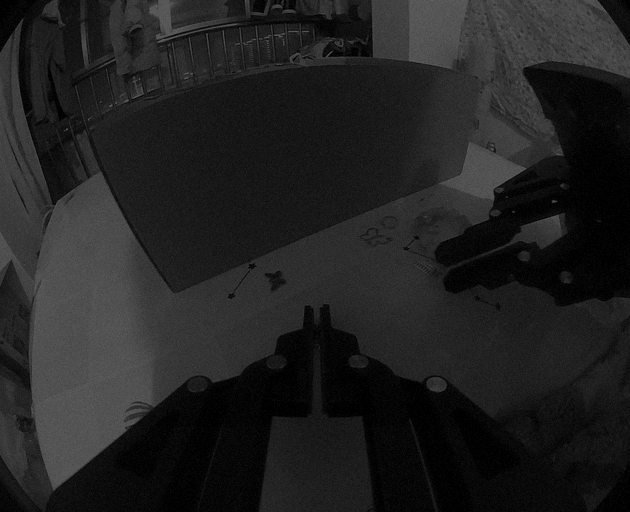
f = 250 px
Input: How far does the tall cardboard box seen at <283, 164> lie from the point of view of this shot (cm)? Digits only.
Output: 13.2
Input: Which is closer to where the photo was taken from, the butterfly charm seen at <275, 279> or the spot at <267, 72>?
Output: spot at <267, 72>
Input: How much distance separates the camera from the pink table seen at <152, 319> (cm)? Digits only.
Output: 13.6
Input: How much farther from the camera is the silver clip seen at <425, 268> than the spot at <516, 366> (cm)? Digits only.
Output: 5.5
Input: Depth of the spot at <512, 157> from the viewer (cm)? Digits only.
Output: 116.3
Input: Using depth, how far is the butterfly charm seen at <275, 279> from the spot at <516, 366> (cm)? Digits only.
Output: 16.1
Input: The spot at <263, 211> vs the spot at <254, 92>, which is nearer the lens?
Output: spot at <254, 92>
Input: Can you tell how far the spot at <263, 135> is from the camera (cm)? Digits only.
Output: 11.4
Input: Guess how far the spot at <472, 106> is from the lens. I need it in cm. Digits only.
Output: 17.5
